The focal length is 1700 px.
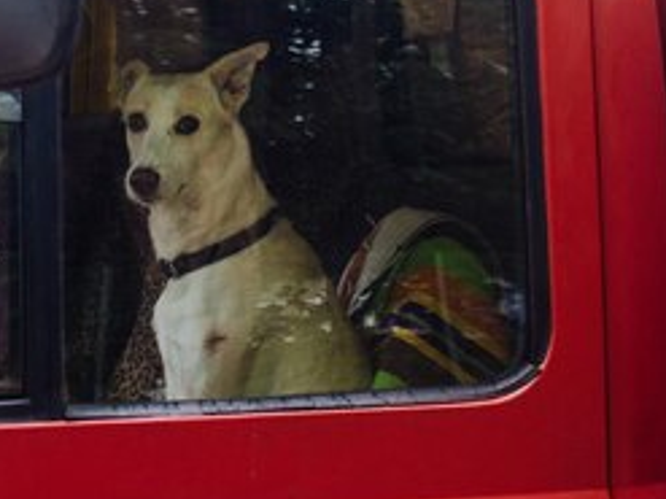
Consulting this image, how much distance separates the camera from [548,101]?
7.76 ft

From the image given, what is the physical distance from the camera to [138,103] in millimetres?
2261

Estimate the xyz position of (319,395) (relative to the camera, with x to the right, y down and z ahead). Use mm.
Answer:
(-18, 192, 2259)

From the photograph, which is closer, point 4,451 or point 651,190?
point 4,451

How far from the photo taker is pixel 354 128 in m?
2.39

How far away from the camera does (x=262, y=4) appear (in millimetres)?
2306

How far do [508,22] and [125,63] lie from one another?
0.54 m

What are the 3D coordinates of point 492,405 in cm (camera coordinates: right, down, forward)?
(21, 21, 231)

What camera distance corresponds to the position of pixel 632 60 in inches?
95.1

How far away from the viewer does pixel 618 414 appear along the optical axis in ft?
7.77

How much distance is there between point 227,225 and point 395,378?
32 centimetres

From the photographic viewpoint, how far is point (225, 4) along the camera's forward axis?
90.5 inches

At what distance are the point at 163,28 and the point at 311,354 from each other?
49 centimetres

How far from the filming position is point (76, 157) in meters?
2.16

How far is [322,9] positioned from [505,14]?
0.26 m

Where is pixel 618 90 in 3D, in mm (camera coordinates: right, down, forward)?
(402, -224, 2400)

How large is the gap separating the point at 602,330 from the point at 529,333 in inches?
3.9

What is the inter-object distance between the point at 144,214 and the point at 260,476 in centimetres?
39

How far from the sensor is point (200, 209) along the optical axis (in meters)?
2.34

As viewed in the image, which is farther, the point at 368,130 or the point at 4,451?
the point at 368,130
